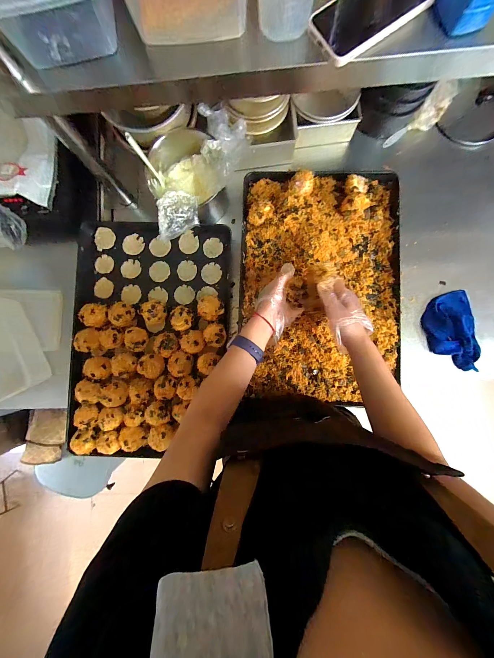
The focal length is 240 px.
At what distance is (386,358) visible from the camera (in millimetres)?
590

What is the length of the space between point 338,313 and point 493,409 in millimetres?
1742

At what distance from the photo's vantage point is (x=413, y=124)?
643 mm

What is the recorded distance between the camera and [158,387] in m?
0.599

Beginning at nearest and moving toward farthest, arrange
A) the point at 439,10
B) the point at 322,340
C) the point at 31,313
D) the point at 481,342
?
the point at 439,10, the point at 322,340, the point at 31,313, the point at 481,342

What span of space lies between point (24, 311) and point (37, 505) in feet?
5.189

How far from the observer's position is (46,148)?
0.600m

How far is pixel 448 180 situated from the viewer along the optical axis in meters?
0.769

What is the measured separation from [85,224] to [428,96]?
92.4cm

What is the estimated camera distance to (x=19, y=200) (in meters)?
0.589

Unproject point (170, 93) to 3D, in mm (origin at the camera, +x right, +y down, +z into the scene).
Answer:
(-191, -591, 614)

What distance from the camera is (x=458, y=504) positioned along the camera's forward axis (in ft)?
0.665

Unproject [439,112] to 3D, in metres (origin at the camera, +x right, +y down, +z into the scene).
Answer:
(0.491, -0.553, 0.624)

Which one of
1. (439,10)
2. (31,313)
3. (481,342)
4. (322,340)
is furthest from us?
(481,342)

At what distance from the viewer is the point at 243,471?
0.233 metres

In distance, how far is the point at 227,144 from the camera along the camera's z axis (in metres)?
0.558

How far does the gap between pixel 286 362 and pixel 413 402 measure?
6.005ft

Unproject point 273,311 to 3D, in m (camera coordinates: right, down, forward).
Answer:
(0.052, -0.035, 0.480)

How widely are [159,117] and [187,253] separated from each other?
0.978 ft

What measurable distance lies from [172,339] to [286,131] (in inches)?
23.77

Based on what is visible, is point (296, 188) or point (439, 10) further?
point (296, 188)

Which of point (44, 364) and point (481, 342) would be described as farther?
point (481, 342)
